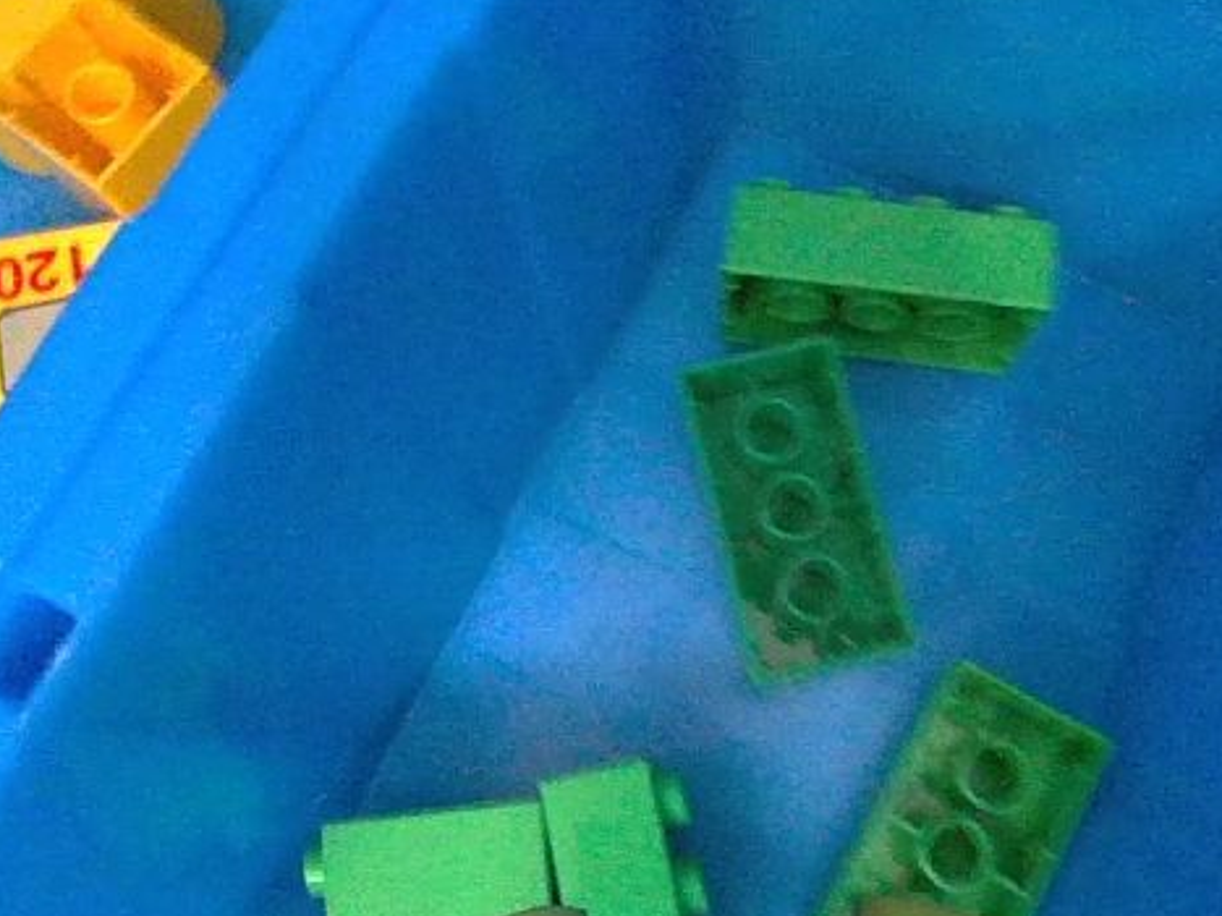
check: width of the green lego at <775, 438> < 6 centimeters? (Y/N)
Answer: Y
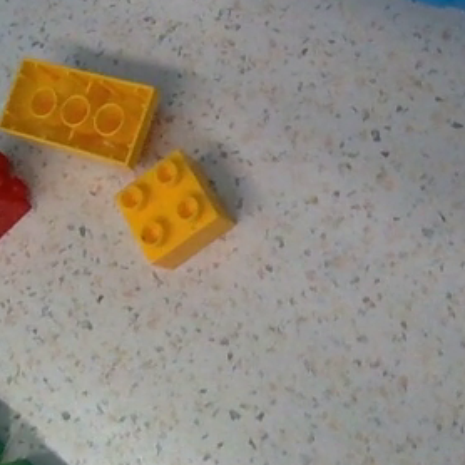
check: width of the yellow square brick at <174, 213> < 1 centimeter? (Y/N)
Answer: N
